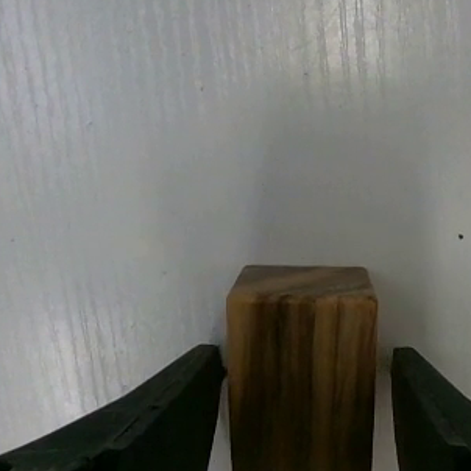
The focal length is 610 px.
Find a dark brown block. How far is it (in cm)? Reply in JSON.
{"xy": [301, 323], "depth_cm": 11.8}
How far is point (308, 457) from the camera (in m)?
0.124
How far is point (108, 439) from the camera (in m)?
0.088
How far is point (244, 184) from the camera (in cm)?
14.1
